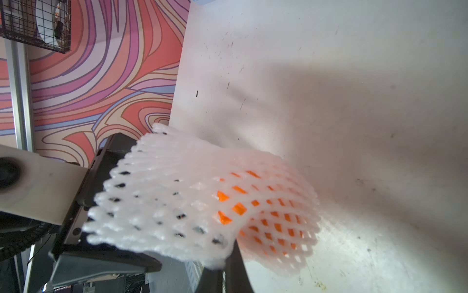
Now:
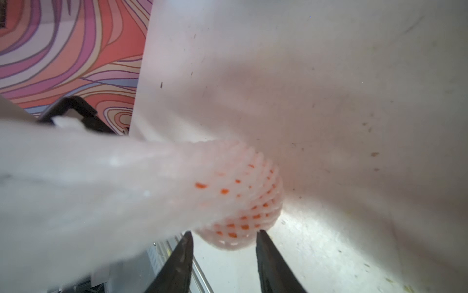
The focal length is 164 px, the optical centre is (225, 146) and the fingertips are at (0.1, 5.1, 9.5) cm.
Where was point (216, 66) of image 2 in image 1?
[256, 77]
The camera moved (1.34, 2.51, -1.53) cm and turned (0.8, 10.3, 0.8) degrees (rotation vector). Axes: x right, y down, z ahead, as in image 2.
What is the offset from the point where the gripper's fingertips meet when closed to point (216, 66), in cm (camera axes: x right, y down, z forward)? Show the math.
Same point in image 1: (256, 77)
Lens distortion: small, but non-square pixels can throw off triangulation
Estimated depth ≈ 24.0 cm
Right of the camera ≈ -1.4 cm
Down from the camera ≈ -10.8 cm
Offset = (right, down, depth) - fingertips = (-1.4, -10.8, 24.0) - (0.1, 5.1, 9.5) = (-1.5, -15.9, 14.5) cm
Is that point where the fingertips would close? no
